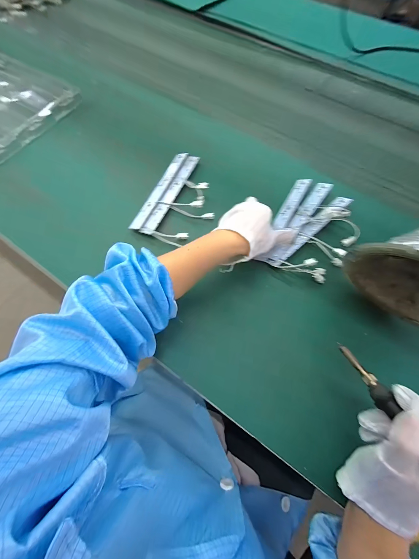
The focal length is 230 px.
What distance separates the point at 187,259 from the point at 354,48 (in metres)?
0.857

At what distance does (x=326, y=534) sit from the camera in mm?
255

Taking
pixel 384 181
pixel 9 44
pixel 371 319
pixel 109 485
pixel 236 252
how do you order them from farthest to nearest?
pixel 9 44, pixel 384 181, pixel 371 319, pixel 236 252, pixel 109 485

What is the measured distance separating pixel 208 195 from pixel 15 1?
31.95 inches

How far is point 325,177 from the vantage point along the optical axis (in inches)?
21.67

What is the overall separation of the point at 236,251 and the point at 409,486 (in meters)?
0.270

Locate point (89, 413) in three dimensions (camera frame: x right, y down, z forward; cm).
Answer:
(-10.0, 11.1, 18.9)

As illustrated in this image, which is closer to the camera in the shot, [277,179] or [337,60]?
[277,179]

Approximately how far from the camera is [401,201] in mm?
431

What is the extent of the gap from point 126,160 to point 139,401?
0.545 metres

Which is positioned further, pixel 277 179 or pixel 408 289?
pixel 277 179

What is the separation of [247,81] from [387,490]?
2.611 feet

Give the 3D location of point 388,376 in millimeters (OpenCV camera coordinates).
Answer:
(253, 137, 322)

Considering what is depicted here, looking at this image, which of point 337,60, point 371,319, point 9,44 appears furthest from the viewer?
point 337,60

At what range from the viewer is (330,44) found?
0.674 meters

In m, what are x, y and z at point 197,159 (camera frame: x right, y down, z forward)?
(-0.024, -0.236, 0.449)

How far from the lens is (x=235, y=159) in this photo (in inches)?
25.02

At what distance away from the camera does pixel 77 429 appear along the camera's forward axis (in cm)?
17.9

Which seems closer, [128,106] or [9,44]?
[128,106]

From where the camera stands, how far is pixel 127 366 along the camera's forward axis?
0.786 ft

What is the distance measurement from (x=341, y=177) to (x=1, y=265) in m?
1.460

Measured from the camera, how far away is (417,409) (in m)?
0.202

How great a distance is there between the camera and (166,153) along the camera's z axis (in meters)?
0.599
